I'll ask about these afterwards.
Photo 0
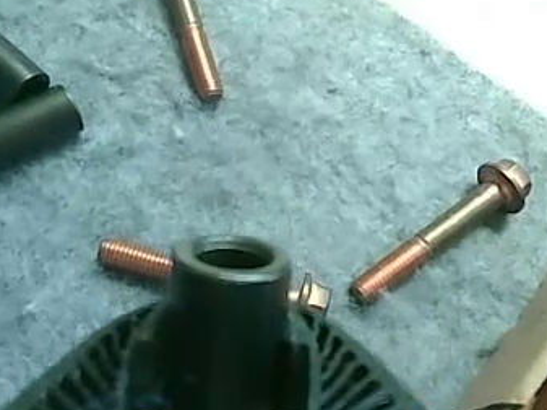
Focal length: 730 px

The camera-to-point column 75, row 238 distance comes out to 23.9 cm.
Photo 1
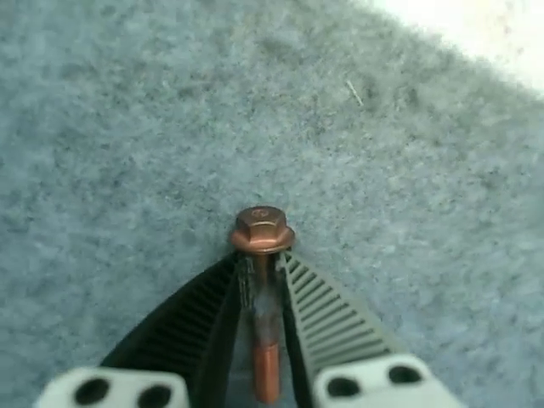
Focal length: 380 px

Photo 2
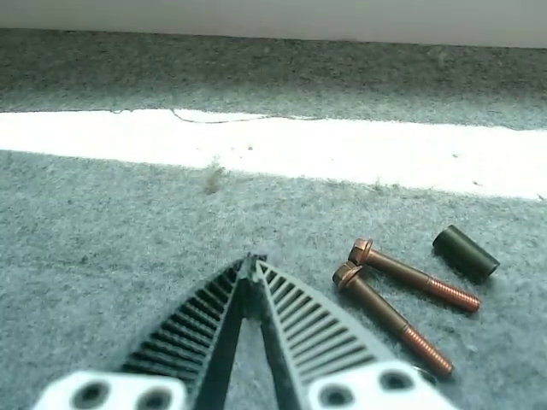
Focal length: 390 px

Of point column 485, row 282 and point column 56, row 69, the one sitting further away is point column 56, row 69.
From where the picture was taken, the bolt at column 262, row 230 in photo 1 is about 10.7 cm away.
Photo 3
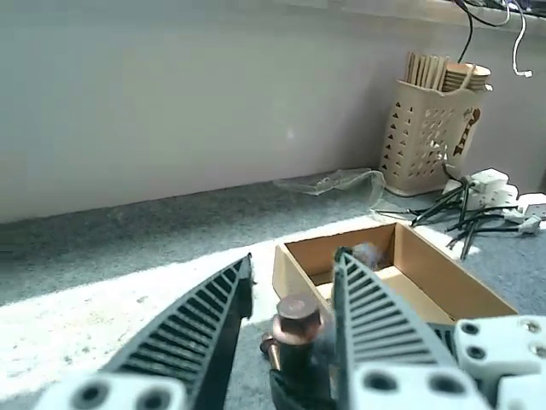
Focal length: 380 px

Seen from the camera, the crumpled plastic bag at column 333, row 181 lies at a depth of 59.6 cm.
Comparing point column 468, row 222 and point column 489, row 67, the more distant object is point column 489, row 67.
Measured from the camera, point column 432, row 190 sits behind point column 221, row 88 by 14.7 cm.
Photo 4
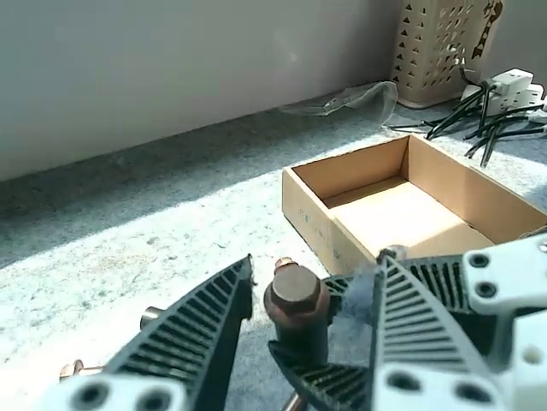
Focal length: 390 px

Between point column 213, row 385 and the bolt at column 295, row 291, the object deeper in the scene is the bolt at column 295, row 291.
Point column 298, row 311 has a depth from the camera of 11.5 cm.
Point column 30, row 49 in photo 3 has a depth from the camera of 36.7 cm.
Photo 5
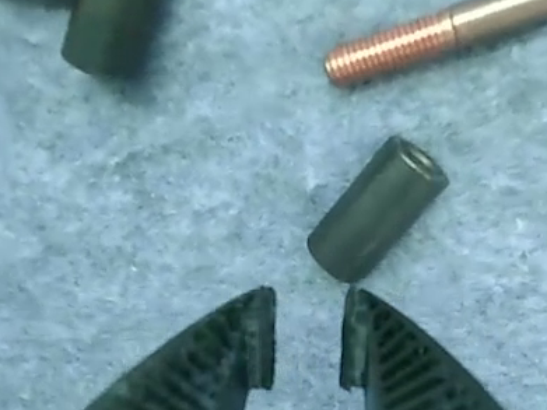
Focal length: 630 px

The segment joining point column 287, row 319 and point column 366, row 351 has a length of 6.5 cm.
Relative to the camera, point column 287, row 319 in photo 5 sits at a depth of 17.5 cm.
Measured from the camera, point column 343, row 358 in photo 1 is 8.2 cm away.
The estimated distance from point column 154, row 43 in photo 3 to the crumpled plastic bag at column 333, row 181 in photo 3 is 31.6 cm.
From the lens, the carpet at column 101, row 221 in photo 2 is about 25.8 cm away.
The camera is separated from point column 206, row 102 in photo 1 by 10.6 cm.
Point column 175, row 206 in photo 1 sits 11.4 cm from the camera.
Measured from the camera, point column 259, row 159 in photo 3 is 56.4 cm away.
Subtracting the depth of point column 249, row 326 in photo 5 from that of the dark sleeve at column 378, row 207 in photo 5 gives 3.0 cm.
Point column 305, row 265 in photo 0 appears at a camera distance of 24.7 cm.
